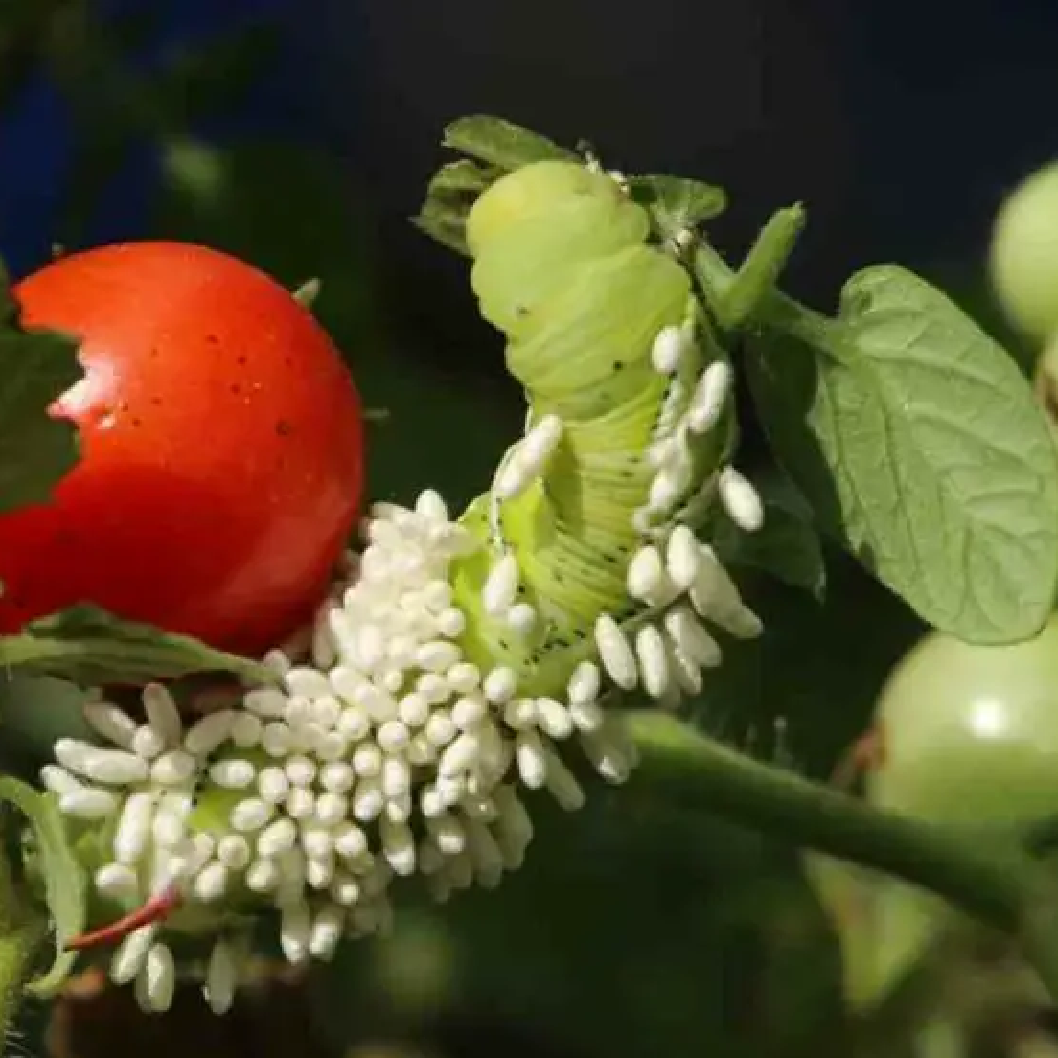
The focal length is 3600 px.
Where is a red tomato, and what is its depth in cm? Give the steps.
Position in the image: (184, 455)
Endpoints: (167, 627), (204, 250)
Span in pixels = √((204 - 167)² + (627 - 250)²) = 379 px
True span ≈ 2.5 cm
Distance from the camera = focal length × true span / span in pixels = 3600 × 2.5 / 379 = 23.7 cm
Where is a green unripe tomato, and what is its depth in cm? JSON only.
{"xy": [1035, 736], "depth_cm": 32.2}
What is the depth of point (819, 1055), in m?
0.406
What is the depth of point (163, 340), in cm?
23.9
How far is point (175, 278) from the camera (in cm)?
24.2
